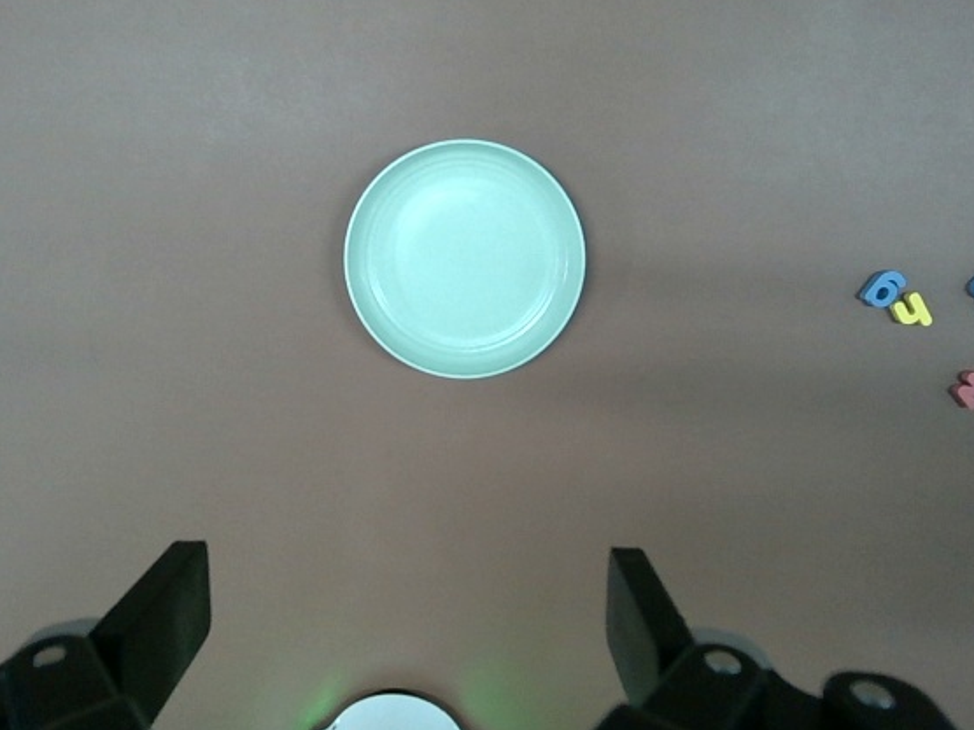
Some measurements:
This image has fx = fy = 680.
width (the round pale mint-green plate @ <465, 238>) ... 20 centimeters
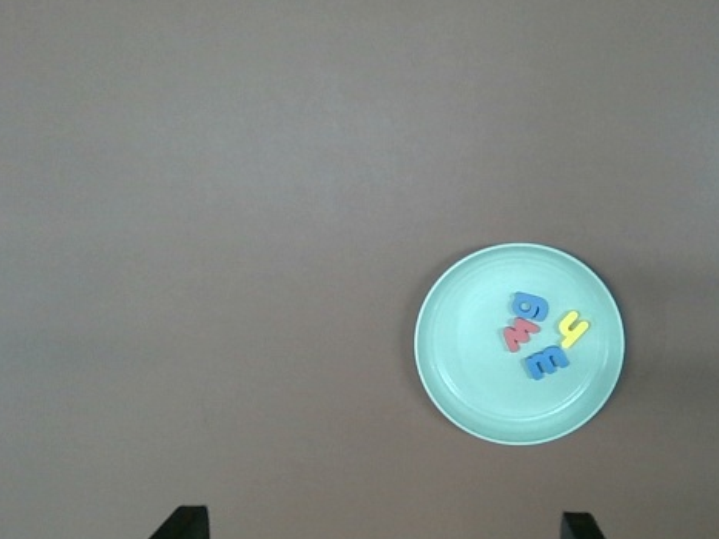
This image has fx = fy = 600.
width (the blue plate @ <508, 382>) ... 20 centimeters
